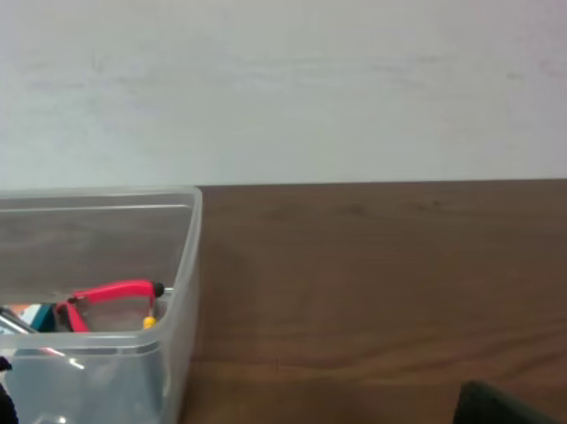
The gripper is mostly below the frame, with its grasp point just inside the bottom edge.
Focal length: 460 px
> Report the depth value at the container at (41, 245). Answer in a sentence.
The container sits about 0.409 m away.
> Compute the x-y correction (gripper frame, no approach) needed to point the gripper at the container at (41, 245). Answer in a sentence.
It's 0.171 m left and 0.093 m down in the gripper's frame.
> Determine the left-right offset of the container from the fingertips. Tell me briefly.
From here, 0.171 m left.
